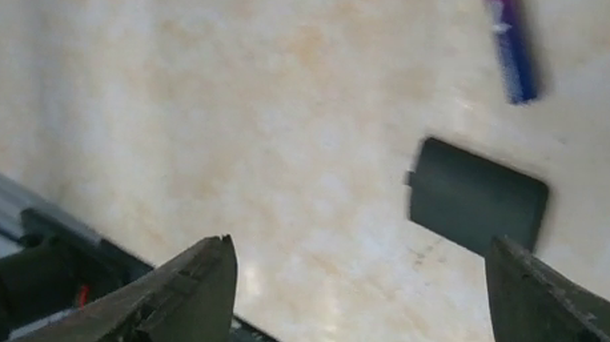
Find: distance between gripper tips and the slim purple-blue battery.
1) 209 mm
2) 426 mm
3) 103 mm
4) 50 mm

3

